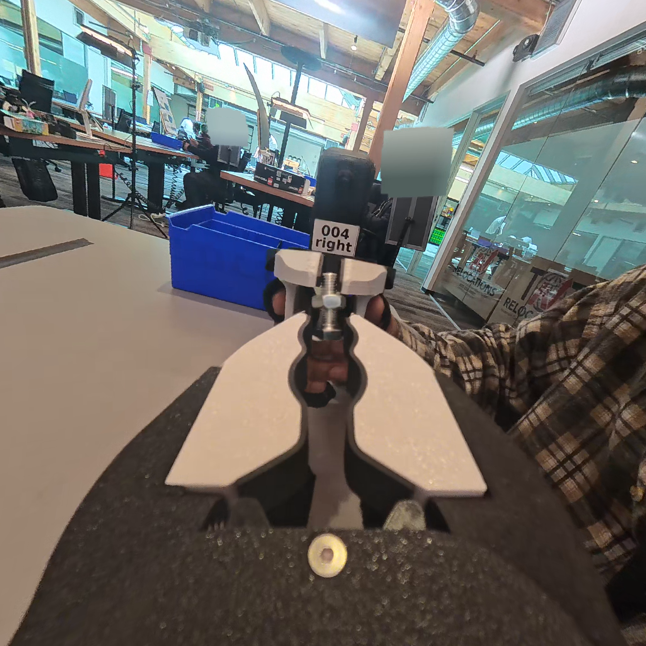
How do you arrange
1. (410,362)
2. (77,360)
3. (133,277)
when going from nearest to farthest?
(410,362) → (77,360) → (133,277)

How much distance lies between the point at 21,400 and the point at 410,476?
11.55 inches

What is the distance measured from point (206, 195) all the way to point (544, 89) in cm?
382.8

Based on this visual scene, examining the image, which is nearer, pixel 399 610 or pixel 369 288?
pixel 399 610

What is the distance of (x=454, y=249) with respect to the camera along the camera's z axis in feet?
13.773

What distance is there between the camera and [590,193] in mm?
2775

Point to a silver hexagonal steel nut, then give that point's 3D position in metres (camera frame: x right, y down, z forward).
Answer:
[330, 302], at (0.004, -0.008, 0.134)

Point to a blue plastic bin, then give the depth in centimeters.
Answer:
[221,259], 45.4 centimeters

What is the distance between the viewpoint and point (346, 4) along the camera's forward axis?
3394 mm

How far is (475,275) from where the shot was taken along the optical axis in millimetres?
3678

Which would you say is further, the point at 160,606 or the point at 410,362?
the point at 410,362

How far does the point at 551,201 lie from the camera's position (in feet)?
10.053

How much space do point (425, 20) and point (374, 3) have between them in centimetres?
57.1

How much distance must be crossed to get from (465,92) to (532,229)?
117.34 inches

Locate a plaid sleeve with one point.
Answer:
(522, 372)

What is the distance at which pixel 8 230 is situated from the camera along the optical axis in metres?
0.495

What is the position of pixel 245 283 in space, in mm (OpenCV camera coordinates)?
(-114, -57, 472)

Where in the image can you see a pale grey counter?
(80, 332)

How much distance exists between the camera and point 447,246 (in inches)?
164.35

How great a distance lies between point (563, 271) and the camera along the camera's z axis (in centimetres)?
257.2

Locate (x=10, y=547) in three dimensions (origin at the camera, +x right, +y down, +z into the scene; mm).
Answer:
(-155, 112, 152)
